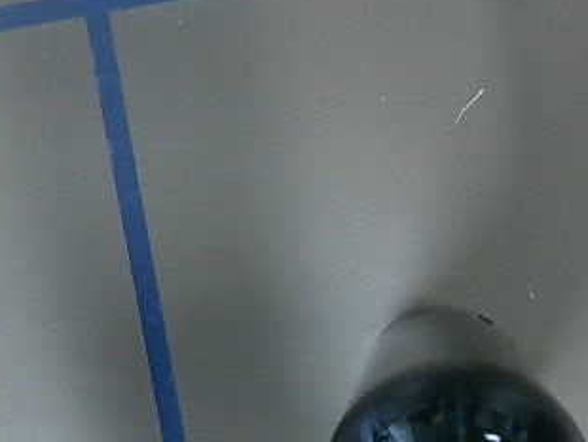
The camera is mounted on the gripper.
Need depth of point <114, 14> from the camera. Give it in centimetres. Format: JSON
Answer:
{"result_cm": 37.7}
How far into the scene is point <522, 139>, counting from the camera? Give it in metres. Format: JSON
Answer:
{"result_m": 0.355}
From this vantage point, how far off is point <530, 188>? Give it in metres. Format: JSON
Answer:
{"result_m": 0.356}
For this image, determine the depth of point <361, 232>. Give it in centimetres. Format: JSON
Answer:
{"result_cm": 36.8}
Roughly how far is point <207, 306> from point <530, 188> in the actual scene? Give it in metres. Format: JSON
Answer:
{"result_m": 0.145}
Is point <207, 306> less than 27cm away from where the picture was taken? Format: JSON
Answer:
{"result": false}
